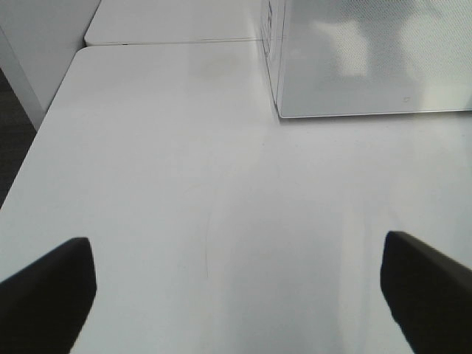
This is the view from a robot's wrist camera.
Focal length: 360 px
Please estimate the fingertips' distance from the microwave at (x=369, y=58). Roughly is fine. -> 41 cm
